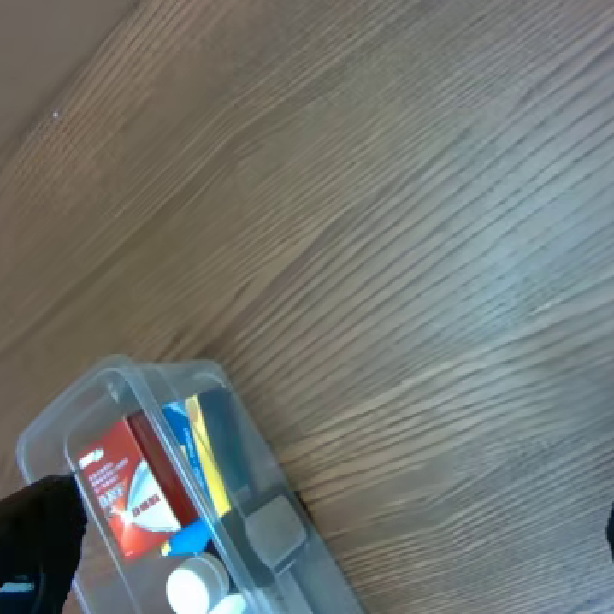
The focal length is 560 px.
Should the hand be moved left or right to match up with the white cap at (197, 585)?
left
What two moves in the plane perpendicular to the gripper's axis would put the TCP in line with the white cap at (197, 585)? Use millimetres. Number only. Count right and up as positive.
[-79, -197]
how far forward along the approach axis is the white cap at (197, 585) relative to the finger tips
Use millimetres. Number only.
140
